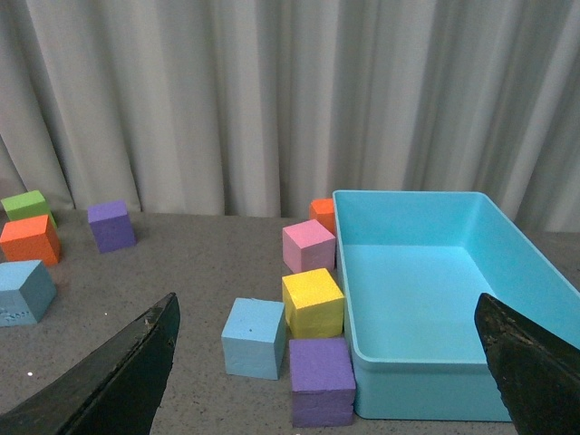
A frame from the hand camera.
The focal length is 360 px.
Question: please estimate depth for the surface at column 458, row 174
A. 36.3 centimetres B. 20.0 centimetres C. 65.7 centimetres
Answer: C

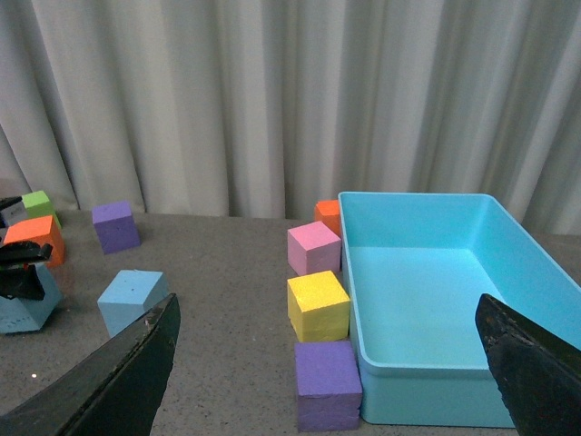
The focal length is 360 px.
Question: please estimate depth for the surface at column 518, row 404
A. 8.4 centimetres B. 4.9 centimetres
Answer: A

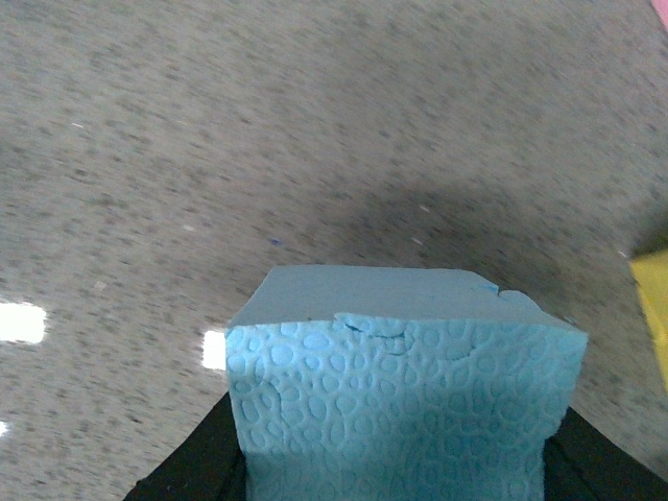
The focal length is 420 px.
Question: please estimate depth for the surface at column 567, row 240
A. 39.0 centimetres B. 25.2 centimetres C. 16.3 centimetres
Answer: C

